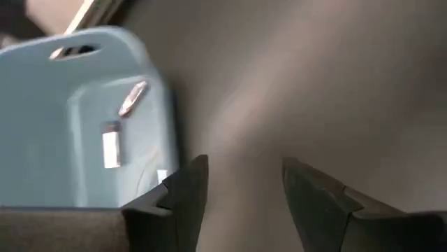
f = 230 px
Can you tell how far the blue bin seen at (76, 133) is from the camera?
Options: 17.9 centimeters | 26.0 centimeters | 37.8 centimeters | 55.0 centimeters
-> 26.0 centimeters
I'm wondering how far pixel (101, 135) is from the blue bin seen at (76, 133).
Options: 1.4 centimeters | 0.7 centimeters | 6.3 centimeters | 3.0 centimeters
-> 3.0 centimeters
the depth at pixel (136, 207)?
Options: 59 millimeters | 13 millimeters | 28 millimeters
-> 59 millimeters
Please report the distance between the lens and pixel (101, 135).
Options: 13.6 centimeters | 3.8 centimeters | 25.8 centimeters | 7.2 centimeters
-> 25.8 centimeters
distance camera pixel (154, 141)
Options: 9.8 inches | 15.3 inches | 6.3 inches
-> 9.8 inches
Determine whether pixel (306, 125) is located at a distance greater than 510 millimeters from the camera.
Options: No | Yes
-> No
